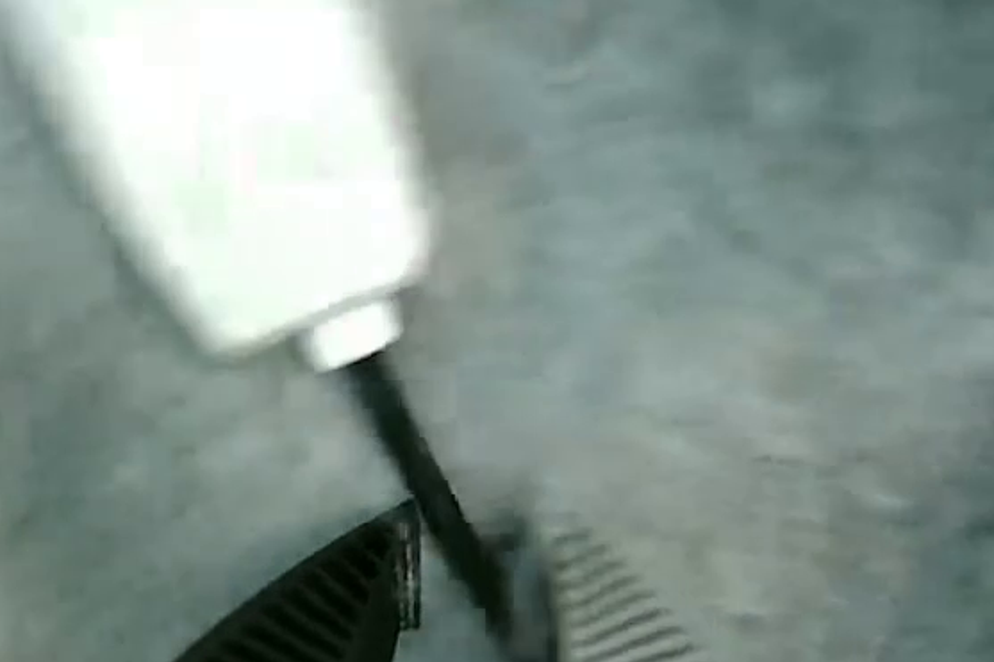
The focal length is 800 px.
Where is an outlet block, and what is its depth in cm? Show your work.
Pixel: (223, 177)
Edges: (95, 198), (394, 86)
Span in the image = √((394 − 95)² + (198 − 86)²) = 319 px
True span ≈ 4.0 cm
Distance = focal length × true span ÷ span in the image = 800 × 4.0 ÷ 319 = 10.0 cm
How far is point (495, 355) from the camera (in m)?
0.103
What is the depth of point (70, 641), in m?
0.124
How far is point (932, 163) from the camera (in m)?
0.090
